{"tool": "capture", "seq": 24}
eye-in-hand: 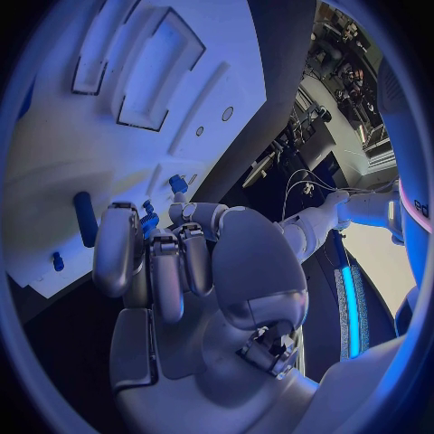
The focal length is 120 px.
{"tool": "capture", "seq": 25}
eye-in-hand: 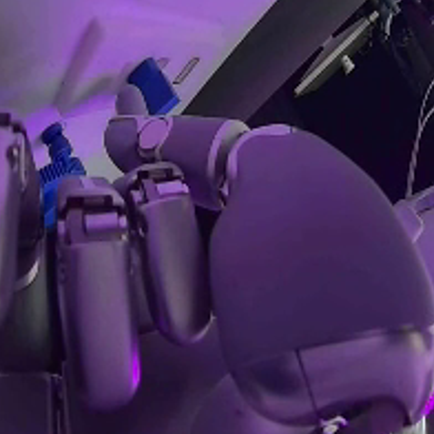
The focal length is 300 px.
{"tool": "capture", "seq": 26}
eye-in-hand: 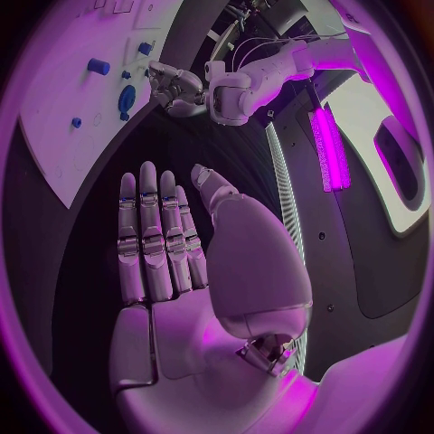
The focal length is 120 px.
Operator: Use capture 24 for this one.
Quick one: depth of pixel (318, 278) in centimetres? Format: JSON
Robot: {"result_cm": 147.8}
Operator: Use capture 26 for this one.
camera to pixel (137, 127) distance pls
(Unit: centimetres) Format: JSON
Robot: {"result_cm": 39.9}
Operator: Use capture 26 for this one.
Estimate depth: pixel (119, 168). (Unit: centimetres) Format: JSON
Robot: {"result_cm": 33.6}
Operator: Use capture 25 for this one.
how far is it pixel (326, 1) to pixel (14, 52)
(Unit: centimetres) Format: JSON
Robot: {"result_cm": 36.8}
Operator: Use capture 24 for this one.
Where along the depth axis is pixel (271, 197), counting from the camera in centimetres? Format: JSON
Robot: {"result_cm": 195.8}
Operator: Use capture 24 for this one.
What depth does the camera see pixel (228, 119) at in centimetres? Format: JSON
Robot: {"result_cm": 16.8}
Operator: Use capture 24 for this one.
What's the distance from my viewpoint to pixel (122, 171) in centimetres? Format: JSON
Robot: {"result_cm": 10.7}
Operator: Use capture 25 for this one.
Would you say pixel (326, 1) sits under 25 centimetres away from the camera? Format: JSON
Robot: {"result": false}
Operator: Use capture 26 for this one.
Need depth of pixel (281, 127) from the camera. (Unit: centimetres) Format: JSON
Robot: {"result_cm": 210.8}
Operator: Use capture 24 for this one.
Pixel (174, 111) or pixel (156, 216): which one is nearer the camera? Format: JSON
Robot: {"result": "pixel (174, 111)"}
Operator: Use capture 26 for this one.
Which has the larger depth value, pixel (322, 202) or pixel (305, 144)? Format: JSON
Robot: {"result": "pixel (305, 144)"}
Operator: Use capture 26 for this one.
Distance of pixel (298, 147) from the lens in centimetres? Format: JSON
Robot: {"result_cm": 168.0}
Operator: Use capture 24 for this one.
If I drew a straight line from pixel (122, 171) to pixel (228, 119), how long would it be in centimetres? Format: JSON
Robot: {"result_cm": 16.1}
